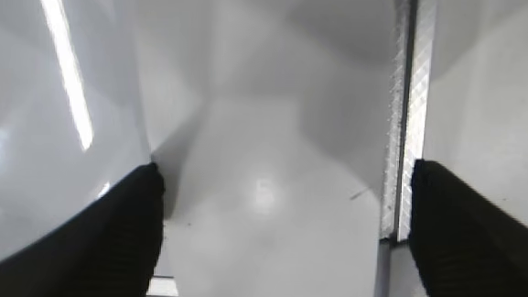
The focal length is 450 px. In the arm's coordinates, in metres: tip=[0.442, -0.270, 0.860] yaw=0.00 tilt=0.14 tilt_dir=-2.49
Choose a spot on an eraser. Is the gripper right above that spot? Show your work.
Eraser: at (267, 140)
Going straight down, the gripper lands at: (283, 190)
Error right in the picture ~ -0.004 m
Error up in the picture ~ 0.016 m
Picture right, in the arm's axes = (cos(yaw), sin(yaw)) = (cos(0.00), sin(0.00)) = (1.000, 0.000)
Picture up, in the arm's axes = (-sin(yaw), cos(yaw)) = (0.000, 1.000)
Move = error right * picture right + error up * picture up = -0.004 * (1.000, 0.000) + 0.016 * (0.000, 1.000) = (-0.004, 0.016) m
Target = tip + move = (0.442, -0.270) + (-0.004, 0.016) = (0.438, -0.254) m
Distance to move = sqrt((-0.004)**2 + 0.016**2) = 0.016 m
Lined up (within 0.02 m)? 0.016 < 0.02, so yes
